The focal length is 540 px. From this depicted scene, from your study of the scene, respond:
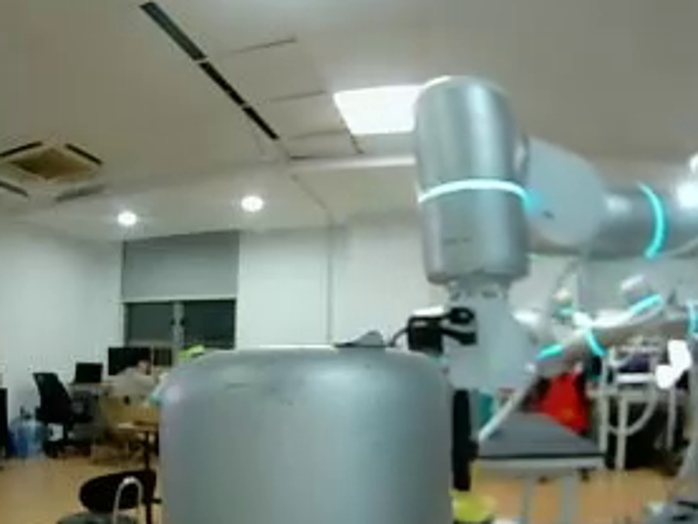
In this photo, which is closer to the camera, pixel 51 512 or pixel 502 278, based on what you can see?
pixel 502 278

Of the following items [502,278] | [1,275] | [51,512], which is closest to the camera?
[502,278]

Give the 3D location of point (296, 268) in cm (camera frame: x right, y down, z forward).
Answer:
(-53.6, 6.2, 542.2)

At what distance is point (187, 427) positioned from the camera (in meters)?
0.076

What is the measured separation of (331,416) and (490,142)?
420mm

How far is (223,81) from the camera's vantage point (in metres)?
2.962

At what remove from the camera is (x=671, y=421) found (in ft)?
12.085

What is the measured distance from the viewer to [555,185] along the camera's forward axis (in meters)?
0.496

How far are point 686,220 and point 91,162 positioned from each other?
415.8cm

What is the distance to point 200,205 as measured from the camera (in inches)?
195.45

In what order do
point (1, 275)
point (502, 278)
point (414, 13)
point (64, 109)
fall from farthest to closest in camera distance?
point (1, 275)
point (64, 109)
point (414, 13)
point (502, 278)

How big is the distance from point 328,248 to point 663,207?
4.820 m

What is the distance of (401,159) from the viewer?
4062 millimetres

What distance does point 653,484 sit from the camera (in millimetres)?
3225

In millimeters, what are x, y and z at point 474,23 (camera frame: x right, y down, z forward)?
(638, -1218, 2468)

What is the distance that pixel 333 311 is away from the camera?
5260 millimetres

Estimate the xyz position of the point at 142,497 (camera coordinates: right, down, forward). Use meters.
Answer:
(-0.690, 0.773, 1.559)

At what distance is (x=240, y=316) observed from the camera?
17.875 feet

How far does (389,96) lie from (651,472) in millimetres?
3515

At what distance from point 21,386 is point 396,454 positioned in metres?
5.624

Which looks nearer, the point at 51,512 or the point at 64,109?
the point at 51,512

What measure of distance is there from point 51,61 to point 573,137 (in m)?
3.446

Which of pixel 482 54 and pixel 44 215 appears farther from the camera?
pixel 44 215
